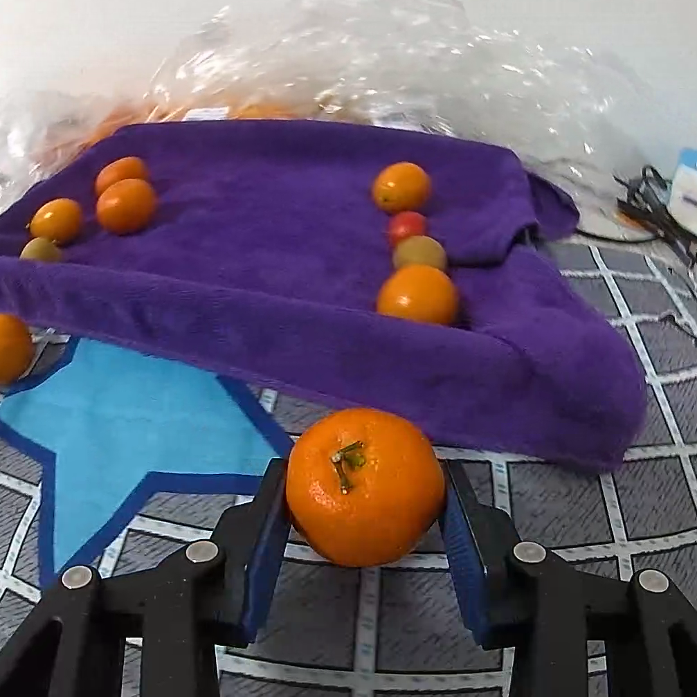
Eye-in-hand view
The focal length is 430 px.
(1) which one is more distant the purple towel or the orange fruit located at (370, 520)
Solution: The purple towel.
(2) gripper aperture needed for the orange fruit located at (370, 520)?
Solution: 4 centimeters.
